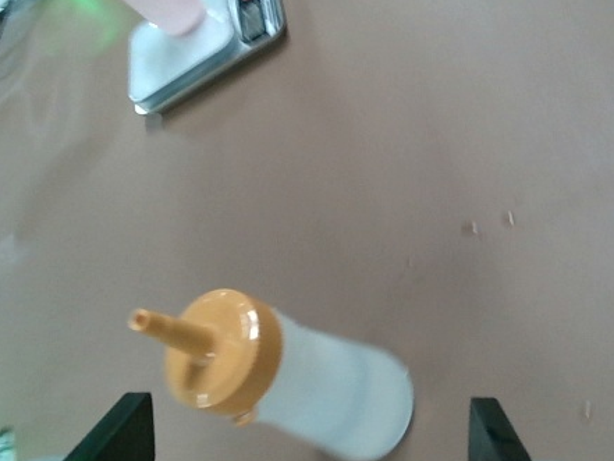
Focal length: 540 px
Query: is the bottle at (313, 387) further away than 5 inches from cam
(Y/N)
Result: Y
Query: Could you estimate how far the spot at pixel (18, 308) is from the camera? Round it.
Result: 25 inches
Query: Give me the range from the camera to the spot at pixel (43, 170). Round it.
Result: 29 inches
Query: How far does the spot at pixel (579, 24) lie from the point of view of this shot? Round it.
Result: 15 inches
